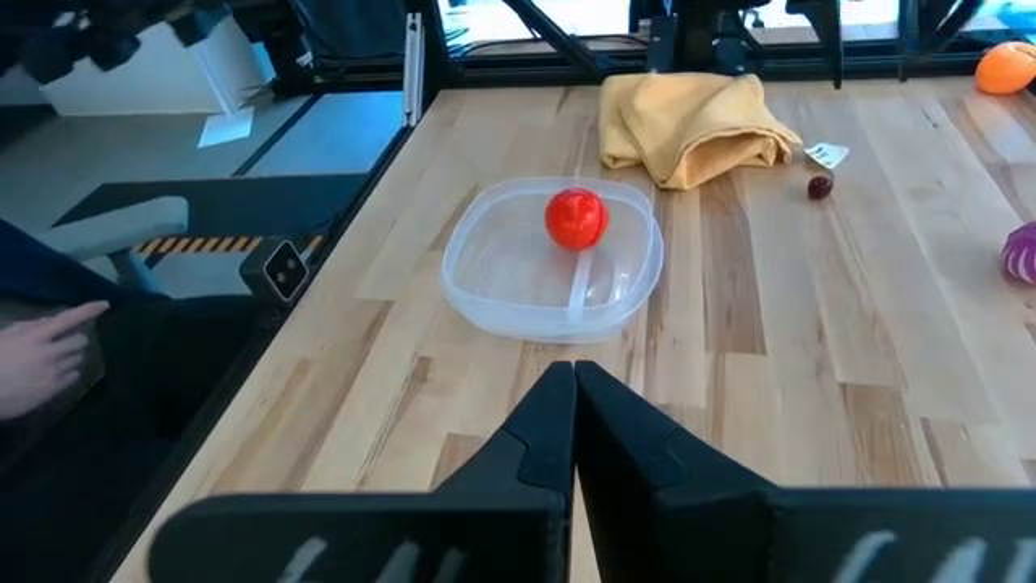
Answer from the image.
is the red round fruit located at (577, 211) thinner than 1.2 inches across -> No
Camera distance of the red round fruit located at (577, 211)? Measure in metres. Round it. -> 0.46 metres
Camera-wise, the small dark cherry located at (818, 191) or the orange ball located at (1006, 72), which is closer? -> The small dark cherry
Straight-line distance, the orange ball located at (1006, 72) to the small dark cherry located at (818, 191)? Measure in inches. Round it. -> 12 inches
